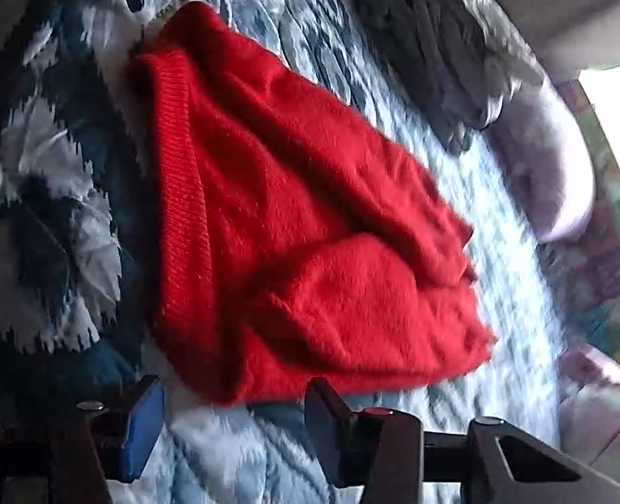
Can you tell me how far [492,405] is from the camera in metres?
0.49

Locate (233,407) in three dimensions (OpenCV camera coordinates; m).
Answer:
(-0.028, 0.059, 0.184)

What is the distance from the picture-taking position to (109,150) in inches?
6.89

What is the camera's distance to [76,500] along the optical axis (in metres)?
0.06

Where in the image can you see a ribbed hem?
(179,188)

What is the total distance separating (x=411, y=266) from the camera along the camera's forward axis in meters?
0.31

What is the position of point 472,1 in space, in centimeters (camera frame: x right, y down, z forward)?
(21.3, -31.1, 55.5)

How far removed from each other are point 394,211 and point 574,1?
6.429ft

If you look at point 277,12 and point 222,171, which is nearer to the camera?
point 222,171

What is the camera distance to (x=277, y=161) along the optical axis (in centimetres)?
23.9

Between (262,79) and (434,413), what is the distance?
0.840ft

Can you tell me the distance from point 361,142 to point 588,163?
5.018ft

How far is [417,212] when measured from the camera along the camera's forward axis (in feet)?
1.23

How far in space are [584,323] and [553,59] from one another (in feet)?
3.29

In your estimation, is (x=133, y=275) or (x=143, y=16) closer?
(x=133, y=275)

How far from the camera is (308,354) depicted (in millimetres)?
200

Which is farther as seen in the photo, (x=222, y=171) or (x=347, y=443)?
(x=222, y=171)

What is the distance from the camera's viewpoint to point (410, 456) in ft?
0.26
